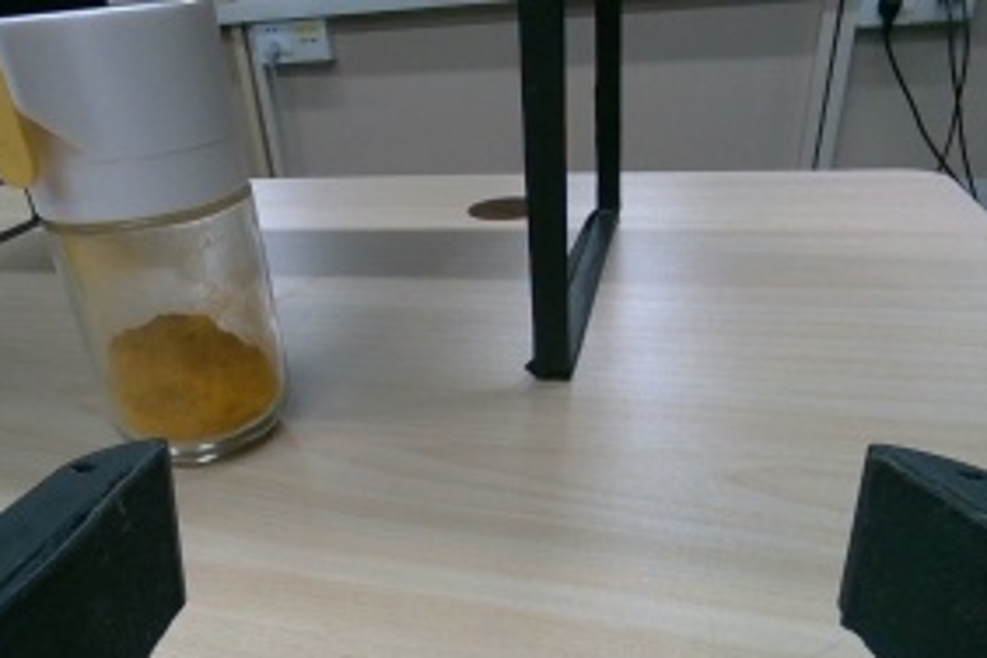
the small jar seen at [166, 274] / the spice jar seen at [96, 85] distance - 62 millimetres
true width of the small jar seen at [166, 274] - 69 millimetres
